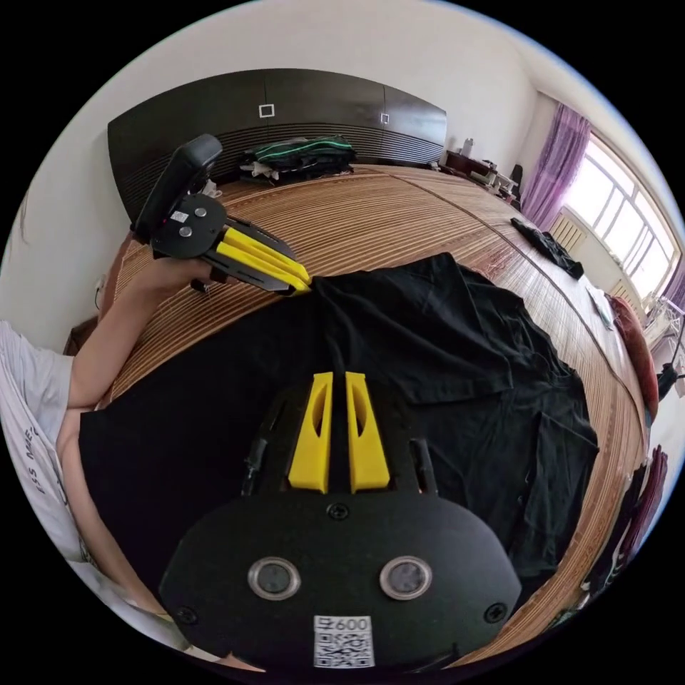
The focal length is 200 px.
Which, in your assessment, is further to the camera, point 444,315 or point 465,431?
point 444,315

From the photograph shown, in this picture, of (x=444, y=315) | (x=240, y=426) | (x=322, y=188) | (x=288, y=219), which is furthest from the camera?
(x=322, y=188)

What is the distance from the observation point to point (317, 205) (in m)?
0.45

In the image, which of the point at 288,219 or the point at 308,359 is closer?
the point at 308,359

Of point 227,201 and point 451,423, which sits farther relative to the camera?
point 227,201

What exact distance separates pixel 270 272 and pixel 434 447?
0.891ft

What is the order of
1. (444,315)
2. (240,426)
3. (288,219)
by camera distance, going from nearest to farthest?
(240,426)
(444,315)
(288,219)

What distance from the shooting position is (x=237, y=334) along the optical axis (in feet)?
0.80

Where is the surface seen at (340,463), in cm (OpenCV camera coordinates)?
(0.2, 10.7, 17.5)

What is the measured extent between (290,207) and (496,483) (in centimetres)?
68.9

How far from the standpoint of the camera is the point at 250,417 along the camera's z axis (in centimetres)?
19.3

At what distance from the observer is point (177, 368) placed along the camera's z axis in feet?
0.70

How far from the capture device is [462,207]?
0.57 metres

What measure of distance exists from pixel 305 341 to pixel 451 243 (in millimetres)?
431

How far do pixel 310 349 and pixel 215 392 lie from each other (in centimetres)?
12.3

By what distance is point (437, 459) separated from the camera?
0.607 ft

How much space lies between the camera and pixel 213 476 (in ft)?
0.52

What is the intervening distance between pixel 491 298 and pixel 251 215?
586mm

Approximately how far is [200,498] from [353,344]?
0.25 m

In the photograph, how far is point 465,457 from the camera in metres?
0.19

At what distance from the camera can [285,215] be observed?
0.42m

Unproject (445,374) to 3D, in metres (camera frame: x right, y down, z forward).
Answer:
(0.139, 0.030, 0.237)

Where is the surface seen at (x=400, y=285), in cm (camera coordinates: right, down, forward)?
(10.2, -10.7, 30.6)
